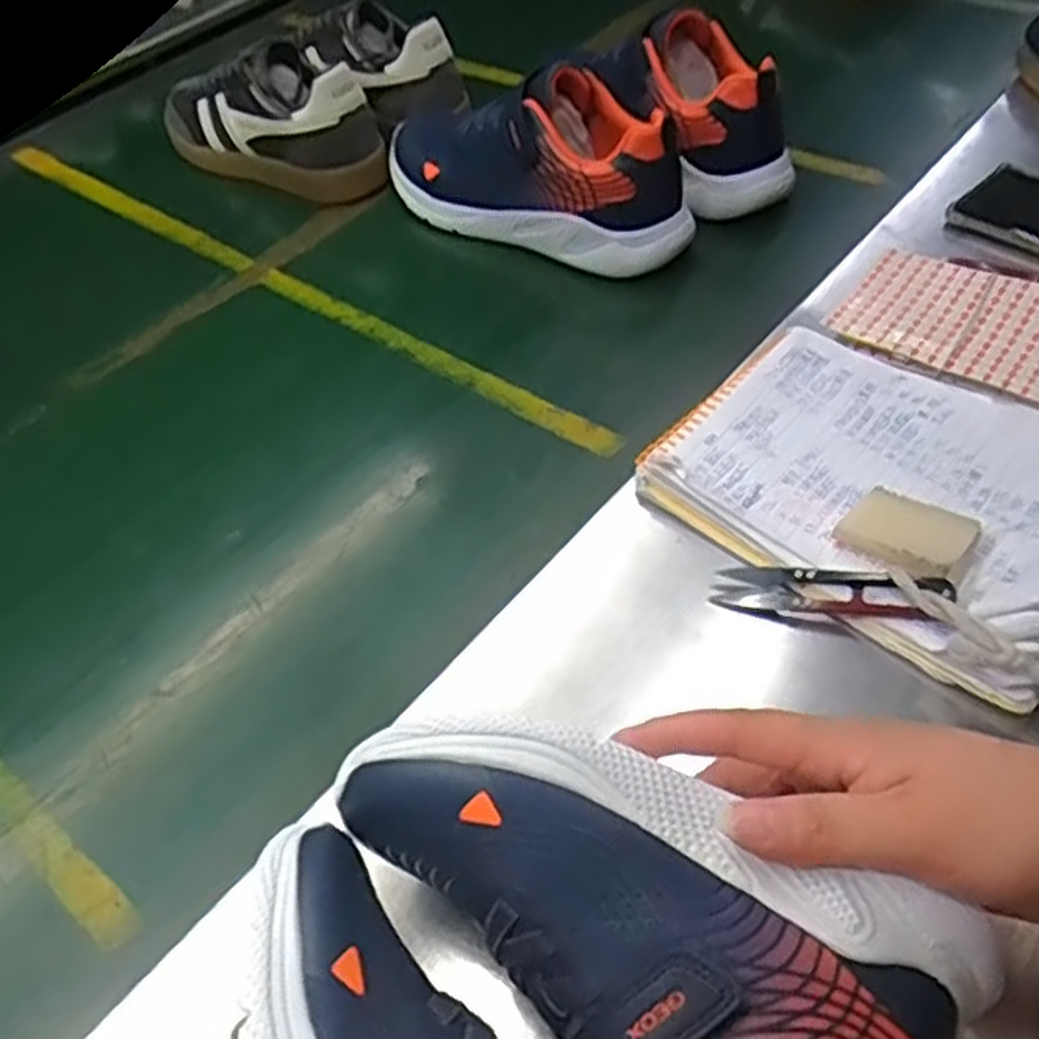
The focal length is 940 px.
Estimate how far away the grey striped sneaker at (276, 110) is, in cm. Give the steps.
Opposite edges: (165, 101), (387, 165)
Physical size across the line of sight: about 19.6 cm
Size in the image = sqrt((387 - 165)^2 + (165 - 101)^2) = 231 px
Distance = focal length * physical size / size in the image = 940 * 19.6 / 231 = 79.8 cm
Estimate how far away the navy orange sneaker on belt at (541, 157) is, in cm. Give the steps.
Opposite edges: (393, 133), (695, 221)
Physical size across the line of sight: about 23.0 cm
Size in the image = sqrt((695 - 393)^2 + (221 - 133)^2) = 315 px
Distance = focal length * physical size / size in the image = 940 * 23.0 / 315 = 68.6 cm
